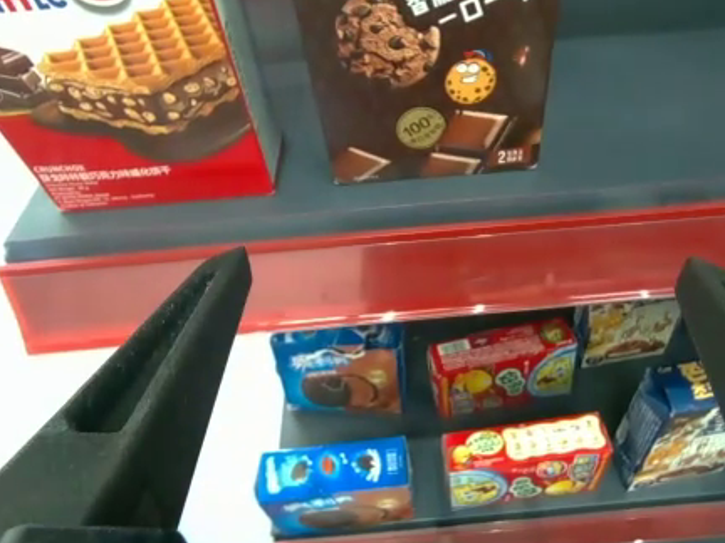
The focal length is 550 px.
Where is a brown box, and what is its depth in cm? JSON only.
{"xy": [428, 62], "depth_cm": 20.1}
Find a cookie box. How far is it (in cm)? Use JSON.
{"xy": [537, 458], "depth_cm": 49.1}
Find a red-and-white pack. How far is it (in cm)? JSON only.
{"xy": [108, 87], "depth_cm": 19.7}
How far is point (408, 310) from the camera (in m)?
0.241
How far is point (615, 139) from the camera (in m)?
0.254
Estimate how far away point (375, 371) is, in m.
0.570
